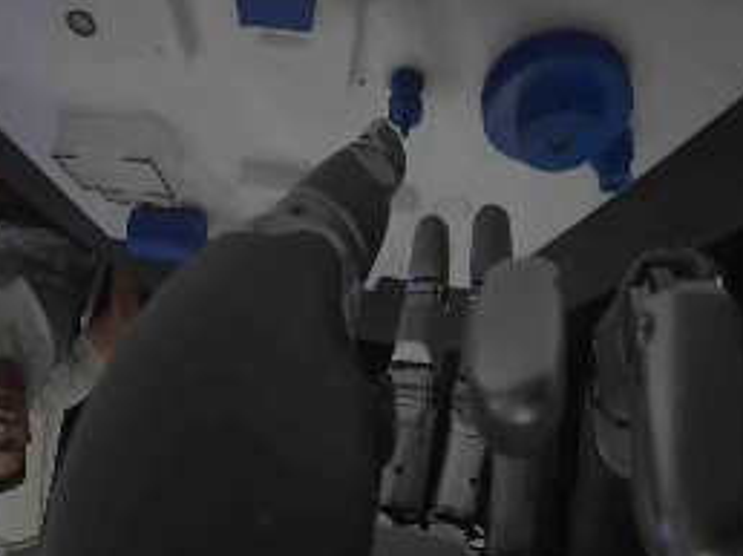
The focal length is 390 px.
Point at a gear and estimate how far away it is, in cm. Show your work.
Position in the image: (554, 102)
Edges: (557, 30), (557, 171)
Size in the image = 171 - 30 = 141 px
Real size ~ 4.6 cm
Distance = focal length * real size / size in the image = 390 * 4.6 / 141 = 12.7 cm
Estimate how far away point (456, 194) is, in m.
0.211
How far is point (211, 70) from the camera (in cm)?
14.8
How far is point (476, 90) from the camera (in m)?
0.145
